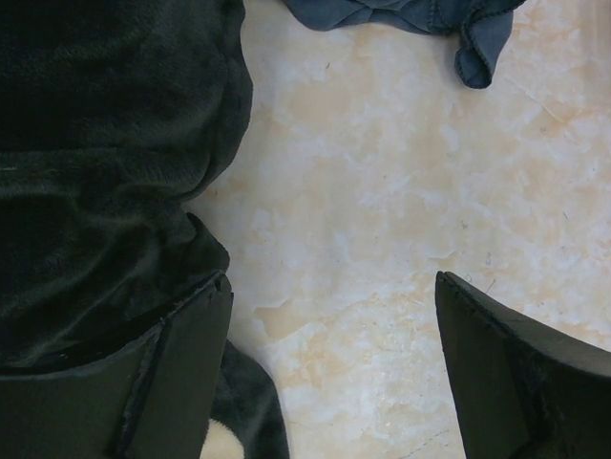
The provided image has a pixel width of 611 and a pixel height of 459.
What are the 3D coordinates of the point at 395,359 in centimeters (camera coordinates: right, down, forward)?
(7.5, 10.7, 33.6)

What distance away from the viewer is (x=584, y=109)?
376mm

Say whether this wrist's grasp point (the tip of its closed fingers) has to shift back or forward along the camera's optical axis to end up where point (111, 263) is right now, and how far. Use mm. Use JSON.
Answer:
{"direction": "forward", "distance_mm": 53}

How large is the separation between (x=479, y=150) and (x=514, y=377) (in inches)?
12.35

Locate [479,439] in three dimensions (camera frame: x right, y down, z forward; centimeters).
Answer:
(4.4, 5.4, 10.2)

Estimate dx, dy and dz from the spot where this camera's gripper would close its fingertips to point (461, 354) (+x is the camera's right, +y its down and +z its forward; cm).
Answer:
(3.5, 1.7, -3.3)

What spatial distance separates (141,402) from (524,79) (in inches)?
16.10

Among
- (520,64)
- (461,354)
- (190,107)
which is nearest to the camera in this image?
(461,354)

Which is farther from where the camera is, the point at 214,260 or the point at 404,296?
the point at 404,296

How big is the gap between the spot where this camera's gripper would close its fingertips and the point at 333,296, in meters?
0.186

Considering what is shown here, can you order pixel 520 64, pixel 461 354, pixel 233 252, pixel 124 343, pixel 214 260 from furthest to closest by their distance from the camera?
pixel 520 64 → pixel 233 252 → pixel 214 260 → pixel 461 354 → pixel 124 343

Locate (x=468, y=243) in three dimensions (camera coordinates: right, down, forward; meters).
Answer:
(0.142, 0.012, 0.351)

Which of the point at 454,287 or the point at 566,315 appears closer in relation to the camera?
the point at 454,287

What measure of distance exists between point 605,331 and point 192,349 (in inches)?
16.16

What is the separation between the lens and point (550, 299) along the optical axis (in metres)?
0.360

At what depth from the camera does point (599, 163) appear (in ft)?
1.232

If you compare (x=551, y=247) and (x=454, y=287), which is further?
(x=551, y=247)

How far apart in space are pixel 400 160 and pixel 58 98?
255mm

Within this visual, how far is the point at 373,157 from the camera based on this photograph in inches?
13.48

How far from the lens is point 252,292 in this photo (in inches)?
12.70

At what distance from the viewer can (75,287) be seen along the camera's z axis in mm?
182

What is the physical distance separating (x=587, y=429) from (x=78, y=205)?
17.0 centimetres

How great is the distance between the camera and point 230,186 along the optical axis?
324 millimetres

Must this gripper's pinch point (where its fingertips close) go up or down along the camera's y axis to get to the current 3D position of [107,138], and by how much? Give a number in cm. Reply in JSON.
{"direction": "up", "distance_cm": 5.7}

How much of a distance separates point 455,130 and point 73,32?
294mm

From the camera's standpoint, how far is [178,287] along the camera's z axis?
27.1 centimetres

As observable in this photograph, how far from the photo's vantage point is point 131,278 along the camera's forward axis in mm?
224
